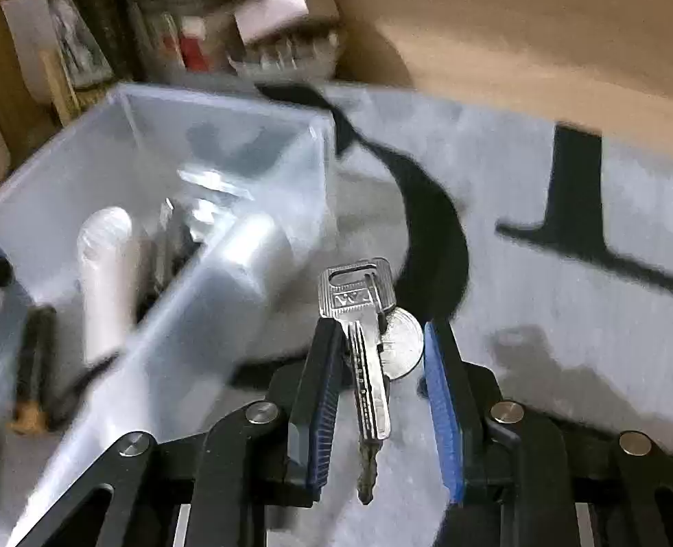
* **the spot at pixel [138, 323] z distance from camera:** 19 centimetres
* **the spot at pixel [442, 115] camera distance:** 32 centimetres
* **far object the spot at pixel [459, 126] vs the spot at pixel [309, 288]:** the spot at pixel [459, 126]
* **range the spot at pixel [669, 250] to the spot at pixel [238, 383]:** 27 centimetres
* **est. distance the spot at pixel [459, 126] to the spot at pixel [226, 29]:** 23 centimetres
